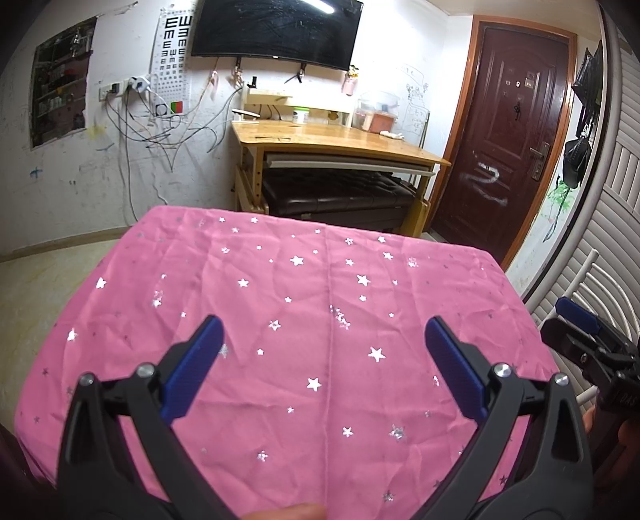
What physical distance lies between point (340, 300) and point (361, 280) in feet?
0.141

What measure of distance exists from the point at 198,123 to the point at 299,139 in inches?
29.51

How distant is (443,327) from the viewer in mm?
95

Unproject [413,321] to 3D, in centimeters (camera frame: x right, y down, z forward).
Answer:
(8.9, 7.0, 22.9)

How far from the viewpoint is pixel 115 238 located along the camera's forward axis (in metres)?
1.268

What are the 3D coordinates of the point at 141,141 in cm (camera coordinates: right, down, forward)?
(-107.0, -65.1, 104.0)

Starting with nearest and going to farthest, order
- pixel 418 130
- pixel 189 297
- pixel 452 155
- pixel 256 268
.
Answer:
pixel 189 297 → pixel 256 268 → pixel 452 155 → pixel 418 130

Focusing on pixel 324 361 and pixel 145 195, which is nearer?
pixel 324 361

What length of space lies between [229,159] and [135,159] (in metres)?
0.623

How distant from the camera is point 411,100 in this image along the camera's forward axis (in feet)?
5.262

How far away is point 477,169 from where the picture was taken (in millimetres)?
1519

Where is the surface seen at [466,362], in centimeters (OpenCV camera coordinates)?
(5.2, 4.0, 7.2)

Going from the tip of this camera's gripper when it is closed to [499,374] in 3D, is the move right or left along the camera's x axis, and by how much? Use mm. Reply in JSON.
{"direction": "right", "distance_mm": 59}

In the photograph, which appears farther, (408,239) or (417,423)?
(408,239)

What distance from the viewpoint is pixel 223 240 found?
0.281m

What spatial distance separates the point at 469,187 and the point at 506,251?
0.567 m

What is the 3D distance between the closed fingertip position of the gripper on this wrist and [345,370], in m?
0.075

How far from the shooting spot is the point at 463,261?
33.8 cm

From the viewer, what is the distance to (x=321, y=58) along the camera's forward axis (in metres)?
1.137

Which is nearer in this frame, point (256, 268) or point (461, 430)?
point (461, 430)

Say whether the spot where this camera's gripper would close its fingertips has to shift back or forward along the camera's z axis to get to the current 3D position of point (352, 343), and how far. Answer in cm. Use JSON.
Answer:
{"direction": "forward", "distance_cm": 6.9}

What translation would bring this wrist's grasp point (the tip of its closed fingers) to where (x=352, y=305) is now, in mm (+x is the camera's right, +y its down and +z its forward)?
(28, 17, 104)

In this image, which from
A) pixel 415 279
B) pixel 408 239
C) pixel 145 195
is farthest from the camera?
pixel 145 195

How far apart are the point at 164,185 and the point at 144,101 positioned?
22.00 inches

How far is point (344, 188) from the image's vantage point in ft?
4.056

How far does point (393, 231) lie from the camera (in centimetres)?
157.7

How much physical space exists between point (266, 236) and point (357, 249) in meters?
0.116
